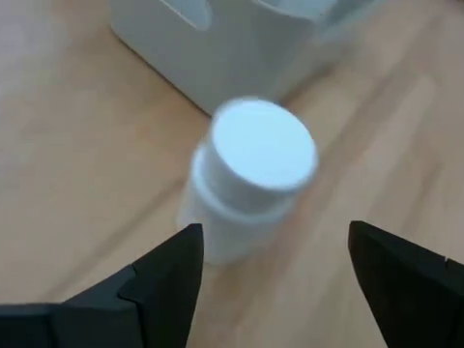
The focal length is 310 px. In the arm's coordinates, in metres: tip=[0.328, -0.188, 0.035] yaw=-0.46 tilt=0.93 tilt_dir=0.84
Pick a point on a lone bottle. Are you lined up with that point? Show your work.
Lone bottle: pixel (252, 174)
Going straight down, the gripper lands at: (259, 243)
Error right in the picture ≈ -0.018 m
Error up in the picture ≈ 0.007 m
Picture right, in the arm's axes = (cos(yaw), sin(yaw)) = (cos(-0.46), sin(-0.46)) = (0.896, -0.444)
Picture up, in the arm's axes = (-sin(yaw), cos(yaw)) = (0.444, 0.896)
Move = error right × picture right + error up × picture up = -0.018 × (0.896, -0.444) + 0.007 × (0.444, 0.896) = (-0.013, 0.014) m
Goal = tip + move = (0.328, -0.188) + (-0.013, 0.014) = (0.315, -0.174) m
Length of the move = √((-0.013)² + 0.014²) = 0.019 m
Lined up (within 0.02 m)? 0.019 < 0.02, so yes
